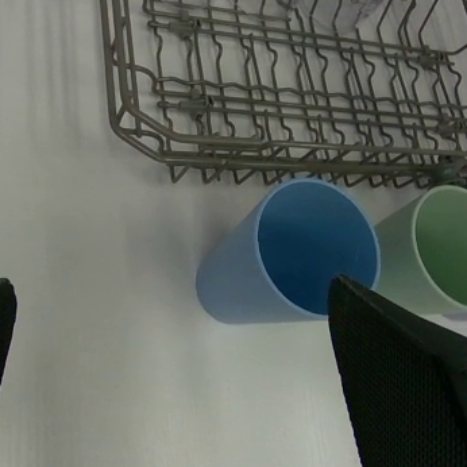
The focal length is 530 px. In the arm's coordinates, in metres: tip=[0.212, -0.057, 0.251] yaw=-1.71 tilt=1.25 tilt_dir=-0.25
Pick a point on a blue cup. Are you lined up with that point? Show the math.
Blue cup: pixel (294, 220)
Spot straight below the gripper: (59, 365)
Error right in the picture ≈ 0.143 m
Error up in the picture ≈ 0.094 m
Picture right, in the arm's axes = (cos(yaw), sin(yaw)) = (cos(-1.71), sin(-1.71)) = (-0.139, -0.990)
Picture up, in the arm's axes = (-sin(yaw), cos(yaw)) = (0.990, -0.139)
Move = error right · picture right + error up · picture up = 0.143 · (-0.139, -0.990) + 0.094 · (0.990, -0.139) = (0.073, -0.155) m
Target = tip + move = (0.212, -0.057) + (0.073, -0.155) = (0.285, -0.212) m
Length of the move = √(0.073² + (-0.155)²) = 0.171 m
Lined up (within 0.02 m)? 0.171 ≥ 0.02, so no
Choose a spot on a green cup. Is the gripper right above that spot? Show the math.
Green cup: pixel (448, 261)
Spot straight below the gripper: (59, 365)
Error right in the picture ≈ 0.274 m
Error up in the picture ≈ 0.076 m
Picture right, in the arm's axes = (cos(yaw), sin(yaw)) = (cos(-1.71), sin(-1.71)) = (-0.139, -0.990)
Picture up, in the arm's axes = (-sin(yaw), cos(yaw)) = (0.990, -0.139)
Move = error right · picture right + error up · picture up = 0.274 · (-0.139, -0.990) + 0.076 · (0.990, -0.139) = (0.037, -0.282) m
Target = tip + move = (0.212, -0.057) + (0.037, -0.282) = (0.249, -0.339) m
Length of the move = √(0.037² + (-0.282)²) = 0.284 m
Lined up (within 0.02 m)? 0.284 ≥ 0.02, so no
